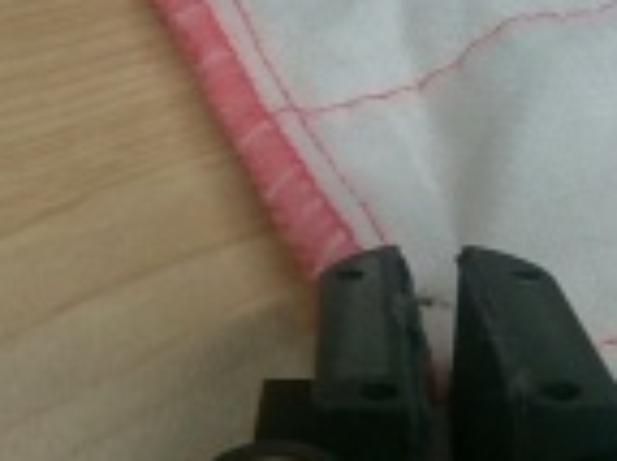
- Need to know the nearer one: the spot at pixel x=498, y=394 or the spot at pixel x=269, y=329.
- The spot at pixel x=498, y=394
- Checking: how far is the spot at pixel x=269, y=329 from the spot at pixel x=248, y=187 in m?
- 0.020 m
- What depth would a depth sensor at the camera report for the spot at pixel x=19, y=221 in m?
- 0.118 m
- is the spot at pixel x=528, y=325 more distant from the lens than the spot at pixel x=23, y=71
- No
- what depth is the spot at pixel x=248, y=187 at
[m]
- 0.122 m
